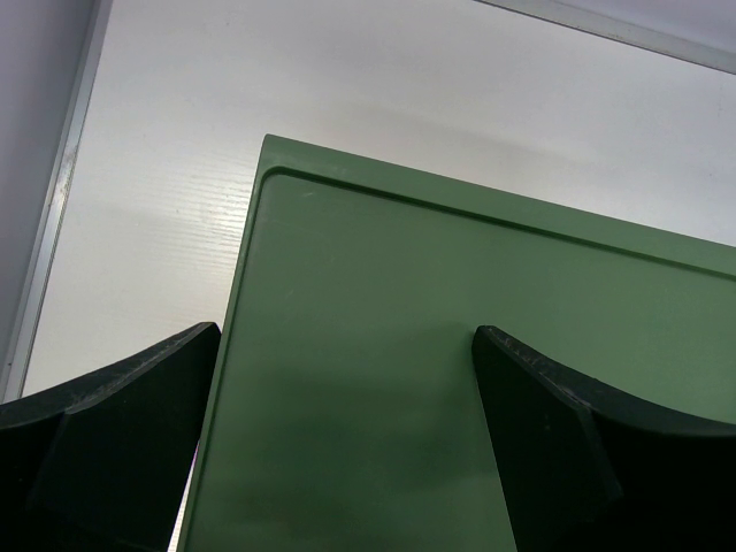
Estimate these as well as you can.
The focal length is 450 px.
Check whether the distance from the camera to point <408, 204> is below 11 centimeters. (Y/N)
N.
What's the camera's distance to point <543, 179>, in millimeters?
406 millimeters.
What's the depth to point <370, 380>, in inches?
5.6 inches.
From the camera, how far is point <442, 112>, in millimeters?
396 millimeters.
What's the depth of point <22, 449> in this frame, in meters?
0.064 meters.
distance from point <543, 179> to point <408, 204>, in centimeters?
30.4 centimeters.
